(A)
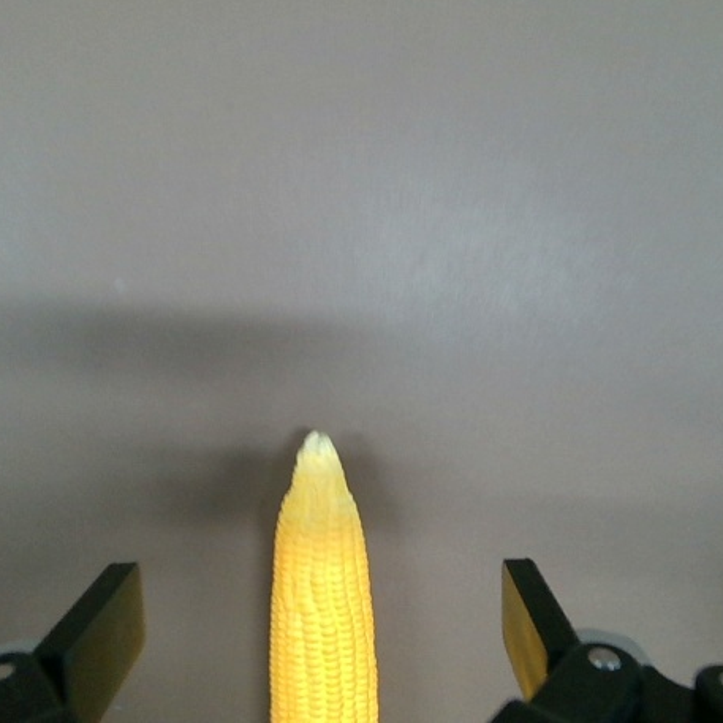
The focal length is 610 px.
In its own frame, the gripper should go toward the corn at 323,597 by 1 centimetre to the left and 5 centimetres down.
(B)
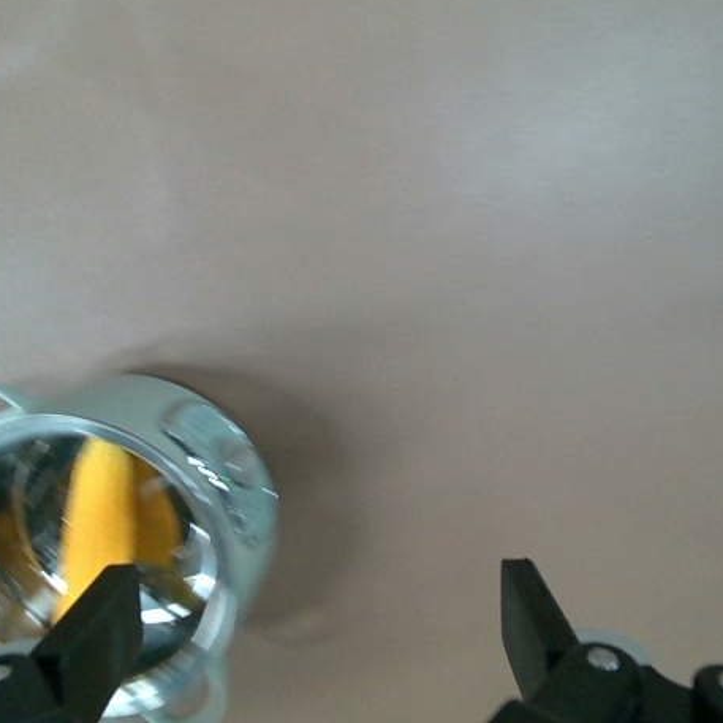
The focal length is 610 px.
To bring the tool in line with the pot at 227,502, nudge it left.
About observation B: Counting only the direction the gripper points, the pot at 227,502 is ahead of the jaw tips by 27 centimetres.
